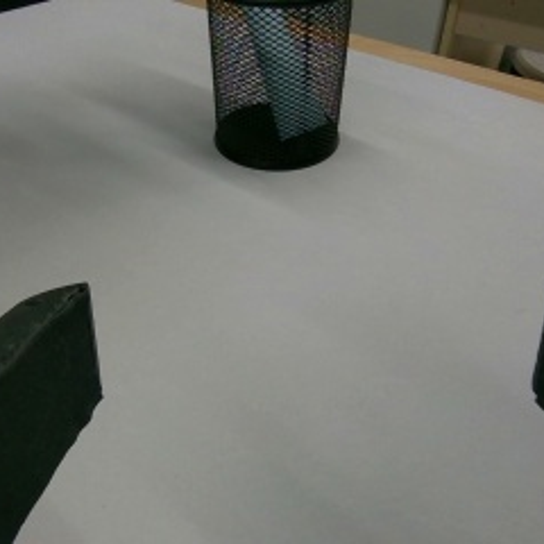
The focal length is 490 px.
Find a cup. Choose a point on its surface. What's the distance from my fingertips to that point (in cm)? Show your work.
Where the fingertips would meet: at (312, 300), depth ≈ 11.2 cm
Cup: at (234, 69), depth ≈ 26.9 cm
Forward = object depth - fingertip depth = 26.9 - 11.2 = 15.7 cm
Right of the fingertips ≈ -3.0 cm
Down from the fingertips ≈ -11.7 cm
Straight-line distance = √(forward² + right² + down²) = √(15.7² + (-3.0)² + (-11.7)²) = 19.8 cm
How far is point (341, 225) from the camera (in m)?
0.265
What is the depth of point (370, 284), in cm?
23.2
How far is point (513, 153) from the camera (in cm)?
32.0
